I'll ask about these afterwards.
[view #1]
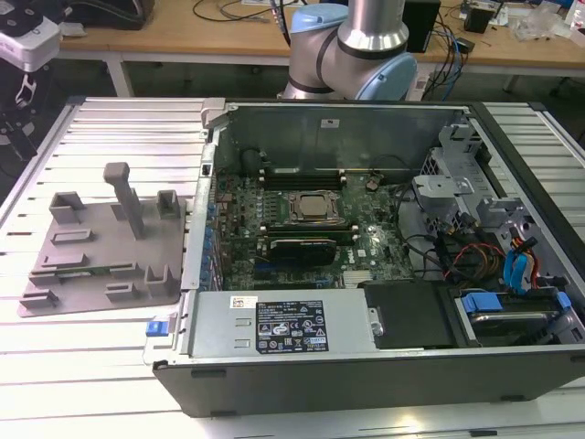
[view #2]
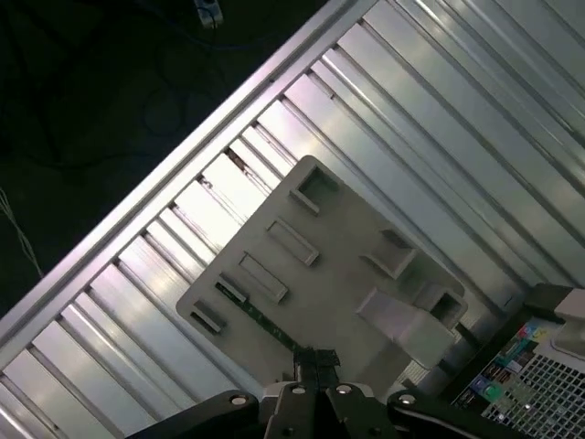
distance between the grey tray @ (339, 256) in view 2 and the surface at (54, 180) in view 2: 114.5 cm
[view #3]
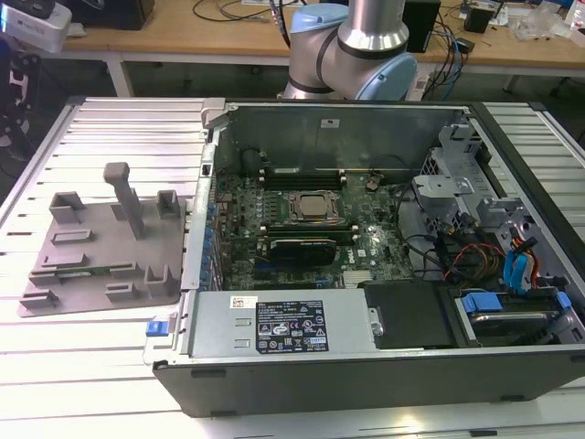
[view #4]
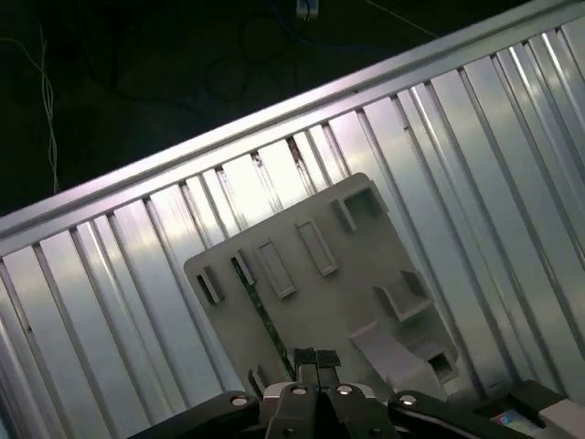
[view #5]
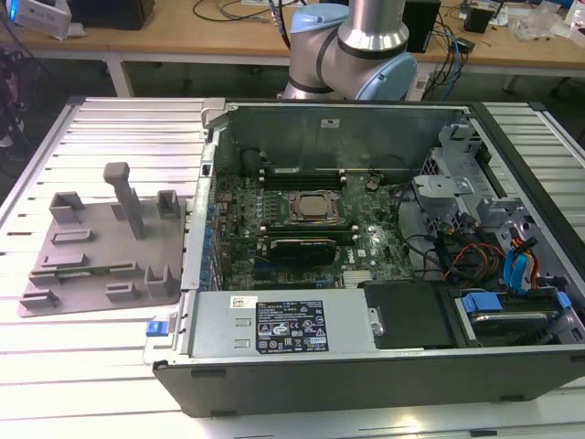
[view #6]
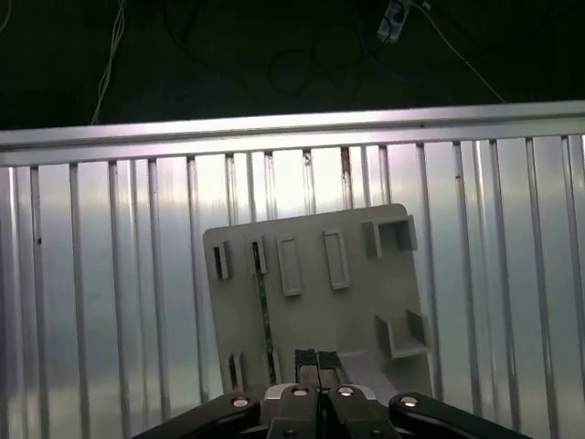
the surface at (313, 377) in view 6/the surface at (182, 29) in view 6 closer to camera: the surface at (313, 377) in view 6
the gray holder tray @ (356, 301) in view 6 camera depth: 36.1 cm
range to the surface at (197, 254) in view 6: 36.9 cm
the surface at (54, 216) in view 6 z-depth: 36.4 cm
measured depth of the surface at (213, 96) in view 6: 117.4 cm
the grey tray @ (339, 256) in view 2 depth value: 36.2 cm
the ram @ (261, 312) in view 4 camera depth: 34.7 cm
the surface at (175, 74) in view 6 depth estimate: 117.6 cm
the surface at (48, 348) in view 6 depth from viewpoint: 35.8 cm
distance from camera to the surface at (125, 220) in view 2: 36.8 cm
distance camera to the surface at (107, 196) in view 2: 115.2 cm
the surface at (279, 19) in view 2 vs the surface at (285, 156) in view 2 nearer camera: the surface at (285, 156) in view 2
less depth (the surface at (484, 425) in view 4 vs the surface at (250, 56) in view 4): the surface at (484, 425) in view 4
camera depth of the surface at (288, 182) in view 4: 37.3 cm
